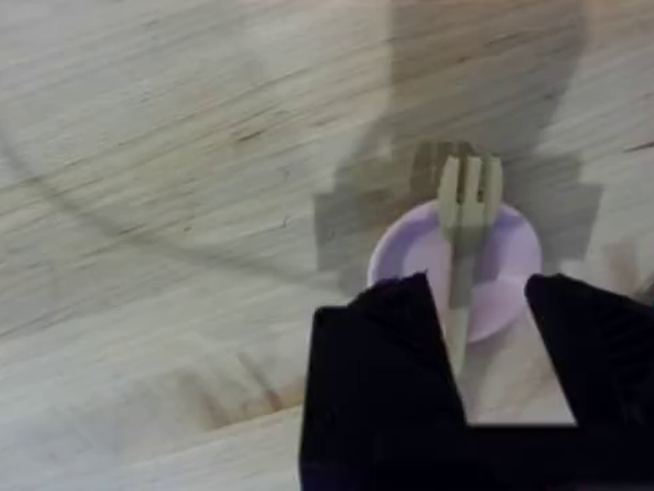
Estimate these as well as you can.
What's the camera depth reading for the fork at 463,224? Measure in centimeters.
20.1

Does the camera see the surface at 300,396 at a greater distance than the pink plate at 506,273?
Yes.

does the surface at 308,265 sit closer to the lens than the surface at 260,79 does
No.

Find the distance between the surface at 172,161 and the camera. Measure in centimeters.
20.5

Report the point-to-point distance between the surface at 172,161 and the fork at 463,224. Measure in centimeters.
12.1

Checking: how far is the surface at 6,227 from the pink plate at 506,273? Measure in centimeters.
21.9

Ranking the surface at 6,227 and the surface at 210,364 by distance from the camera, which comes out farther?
surface at 210,364

